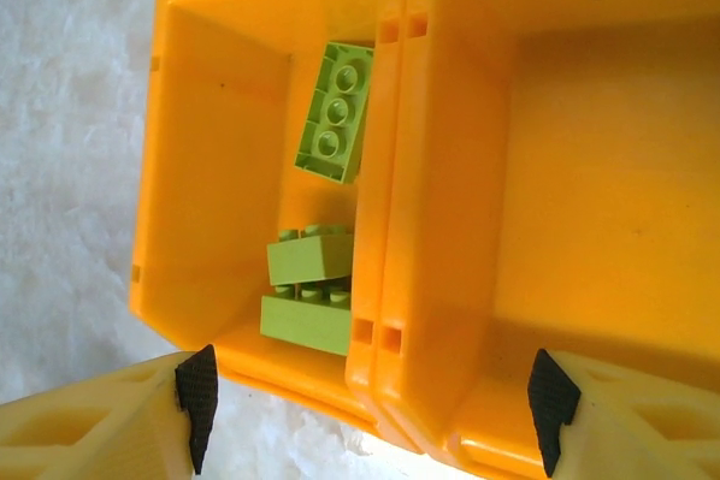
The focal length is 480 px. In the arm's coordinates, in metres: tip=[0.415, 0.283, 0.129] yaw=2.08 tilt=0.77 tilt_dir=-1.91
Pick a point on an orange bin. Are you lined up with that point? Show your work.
Orange bin: pixel (243, 31)
Spot straight below the gripper: (522, 308)
Error right in the picture ≈ -0.111 m
Error up in the picture ≈ 0.124 m
Picture right, in the arm's axes = (cos(yaw), sin(yaw)) = (cos(2.08), sin(2.08)) = (-0.487, 0.873)
Picture up, in the arm's axes = (-sin(yaw), cos(yaw)) = (-0.873, -0.487)
Move = error right × picture right + error up × picture up = -0.111 × (-0.487, 0.873) + 0.124 × (-0.873, -0.487) = (-0.054, -0.157) m
Target = tip + move = (0.415, 0.283) + (-0.054, -0.157) = (0.361, 0.126) m
Distance to move = √((-0.054)² + (-0.157)²) = 0.166 m
Lined up (within 0.02 m)? 0.166 ≥ 0.02, so no
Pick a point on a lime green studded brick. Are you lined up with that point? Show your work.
Lime green studded brick: pixel (332, 137)
Spot straight below the gripper: (522, 308)
Error right in the picture ≈ -0.083 m
Error up in the picture ≈ 0.076 m
Picture right, in the arm's axes = (cos(yaw), sin(yaw)) = (cos(2.08), sin(2.08)) = (-0.487, 0.873)
Picture up, in the arm's axes = (-sin(yaw), cos(yaw)) = (-0.873, -0.487)
Move = error right × picture right + error up × picture up = -0.083 × (-0.487, 0.873) + 0.076 × (-0.873, -0.487) = (-0.026, -0.109) m
Target = tip + move = (0.415, 0.283) + (-0.026, -0.109) = (0.389, 0.174) m
Distance to move = √((-0.026)² + (-0.109)²) = 0.112 m
Lined up (within 0.02 m)? 0.112 ≥ 0.02, so no
